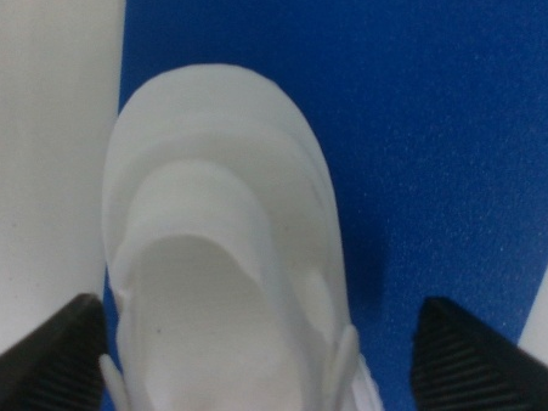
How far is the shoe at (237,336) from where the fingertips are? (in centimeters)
0.7 centimeters.

